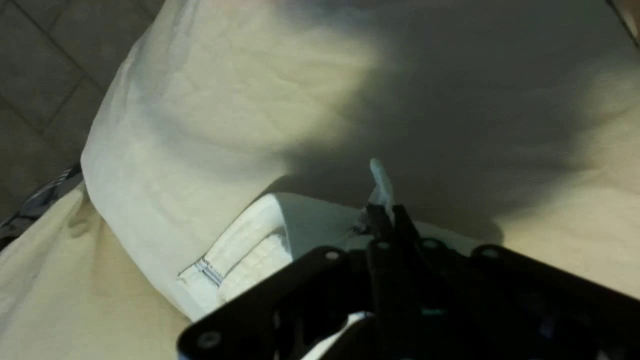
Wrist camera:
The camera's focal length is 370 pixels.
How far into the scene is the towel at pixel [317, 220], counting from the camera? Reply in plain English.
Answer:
The z-distance from the camera to the towel at pixel [317, 220] is 20.8 cm.
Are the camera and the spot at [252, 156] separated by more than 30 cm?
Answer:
No
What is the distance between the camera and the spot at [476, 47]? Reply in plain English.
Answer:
The spot at [476, 47] appears at a camera distance of 19.9 cm.
